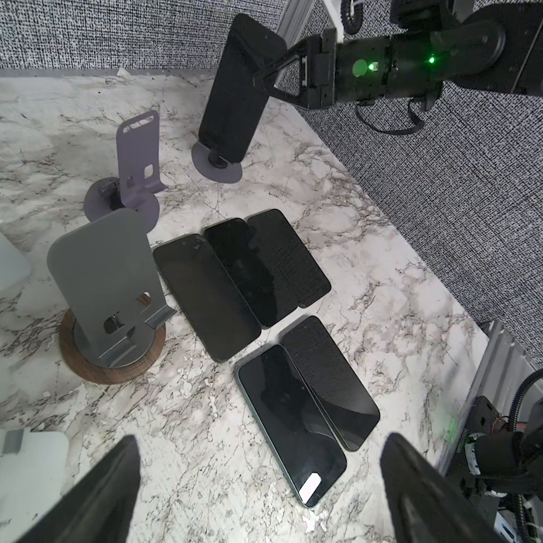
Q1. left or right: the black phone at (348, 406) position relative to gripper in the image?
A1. right

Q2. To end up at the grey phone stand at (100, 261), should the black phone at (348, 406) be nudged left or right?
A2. left

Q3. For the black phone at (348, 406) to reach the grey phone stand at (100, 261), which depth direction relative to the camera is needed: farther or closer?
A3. closer

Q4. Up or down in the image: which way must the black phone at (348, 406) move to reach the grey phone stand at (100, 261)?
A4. up

